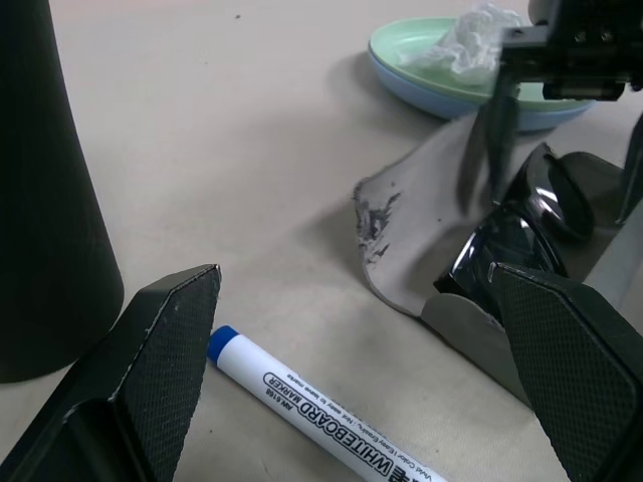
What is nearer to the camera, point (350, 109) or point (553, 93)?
point (553, 93)

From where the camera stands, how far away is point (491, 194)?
7.89 inches

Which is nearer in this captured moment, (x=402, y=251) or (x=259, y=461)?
(x=259, y=461)

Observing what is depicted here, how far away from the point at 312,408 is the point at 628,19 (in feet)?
0.590

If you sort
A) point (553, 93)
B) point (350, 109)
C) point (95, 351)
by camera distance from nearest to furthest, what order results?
1. point (95, 351)
2. point (553, 93)
3. point (350, 109)

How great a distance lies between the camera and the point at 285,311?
0.533ft

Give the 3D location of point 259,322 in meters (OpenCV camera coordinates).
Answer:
(-0.025, 0.032, 0.157)

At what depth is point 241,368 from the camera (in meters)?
0.132

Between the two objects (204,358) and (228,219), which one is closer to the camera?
(204,358)

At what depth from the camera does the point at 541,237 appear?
176 mm

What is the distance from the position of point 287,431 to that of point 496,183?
15.3cm

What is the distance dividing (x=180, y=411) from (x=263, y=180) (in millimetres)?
164

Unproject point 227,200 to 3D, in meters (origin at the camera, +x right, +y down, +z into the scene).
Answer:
(-0.050, -0.022, 0.210)

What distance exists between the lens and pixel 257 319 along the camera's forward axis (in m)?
0.158

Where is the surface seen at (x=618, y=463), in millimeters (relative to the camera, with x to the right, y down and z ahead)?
(45, 34, 59)

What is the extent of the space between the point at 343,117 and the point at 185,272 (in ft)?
0.717

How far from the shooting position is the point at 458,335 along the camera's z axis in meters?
0.150

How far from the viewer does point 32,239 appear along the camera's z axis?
10.2 centimetres

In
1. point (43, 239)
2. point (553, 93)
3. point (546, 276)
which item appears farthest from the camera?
point (553, 93)

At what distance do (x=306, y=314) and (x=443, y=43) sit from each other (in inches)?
9.61

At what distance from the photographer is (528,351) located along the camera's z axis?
8.5cm

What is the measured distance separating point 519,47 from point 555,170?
0.065m

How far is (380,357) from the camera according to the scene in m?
0.152
